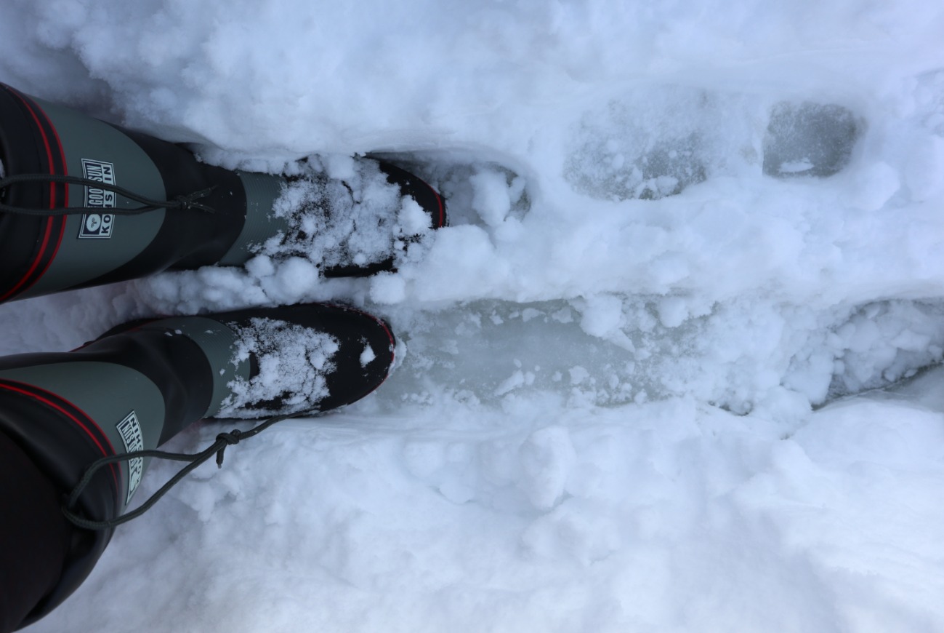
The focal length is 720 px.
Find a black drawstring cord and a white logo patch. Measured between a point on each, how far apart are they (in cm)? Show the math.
Black drawstring cord: at (170, 483), depth ≈ 49.9 cm
White logo patch: at (132, 446), depth ≈ 48.7 cm
Offset across the image ≈ 3.5 cm
Depth offset = 49.9 − 48.7 = 1.2 cm
Total distance = √(offset across the image² + depth offset²) = √(3.5² + 1.2²) = 3.7 cm
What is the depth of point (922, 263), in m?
0.65
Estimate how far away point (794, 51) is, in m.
0.61
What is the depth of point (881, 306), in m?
0.73
